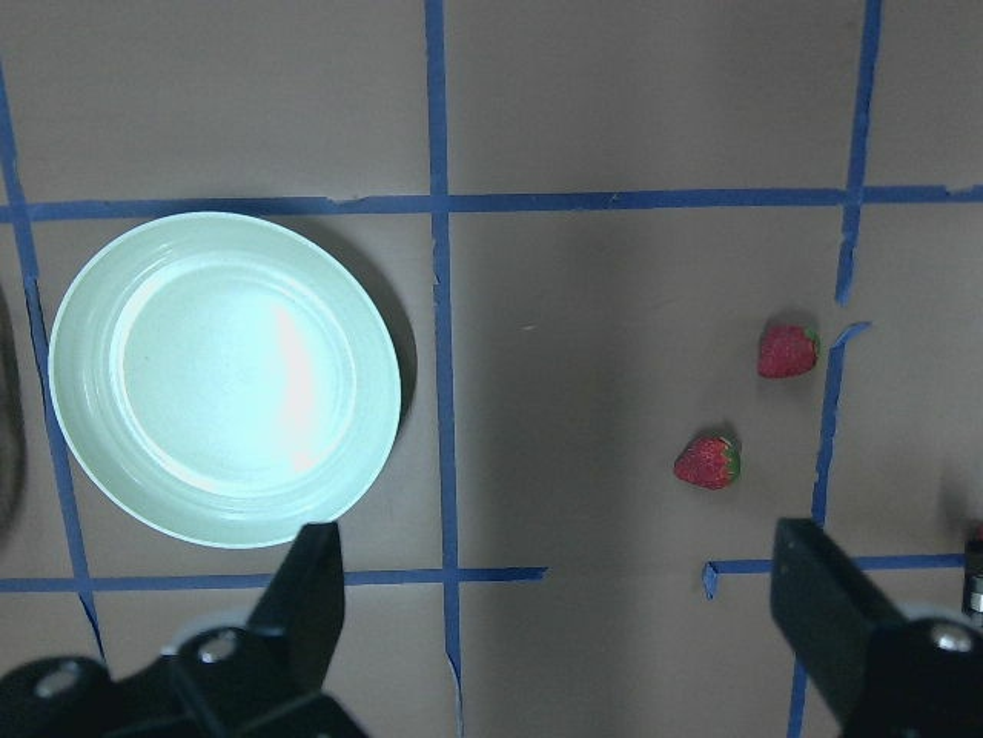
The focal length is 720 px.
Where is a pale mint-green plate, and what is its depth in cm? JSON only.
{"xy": [223, 369], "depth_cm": 43.0}
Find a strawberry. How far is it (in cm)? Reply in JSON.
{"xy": [708, 465], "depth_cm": 43.1}
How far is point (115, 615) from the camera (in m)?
0.475
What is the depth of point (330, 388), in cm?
43.5
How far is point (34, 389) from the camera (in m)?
0.435
